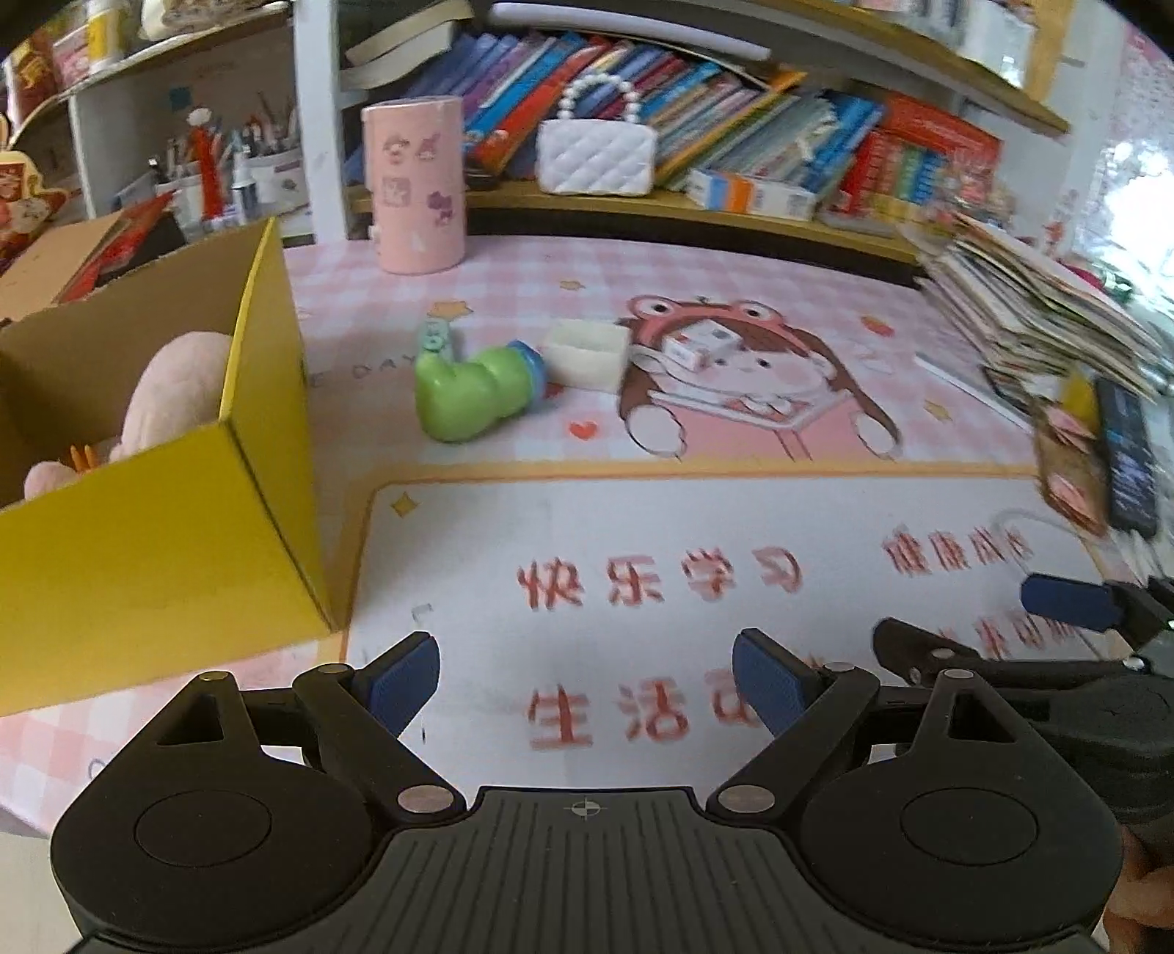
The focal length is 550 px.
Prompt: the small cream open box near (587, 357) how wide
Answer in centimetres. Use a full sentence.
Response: The small cream open box near (587, 357) measures 5.5 cm across.

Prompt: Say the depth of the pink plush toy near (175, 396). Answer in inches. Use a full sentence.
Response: Seen from the camera, the pink plush toy near (175, 396) lies at a depth of 8.5 in.

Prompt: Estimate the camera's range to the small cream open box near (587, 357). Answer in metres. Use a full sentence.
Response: Relative to the camera, the small cream open box near (587, 357) sits at a depth of 0.331 m.

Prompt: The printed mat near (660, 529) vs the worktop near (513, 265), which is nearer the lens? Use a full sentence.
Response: Of the printed mat near (660, 529) and the worktop near (513, 265), the lower depth value goes to the printed mat.

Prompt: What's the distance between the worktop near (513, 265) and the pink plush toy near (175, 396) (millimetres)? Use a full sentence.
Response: The actual distance between the worktop near (513, 265) and the pink plush toy near (175, 396) is close to 344 mm.

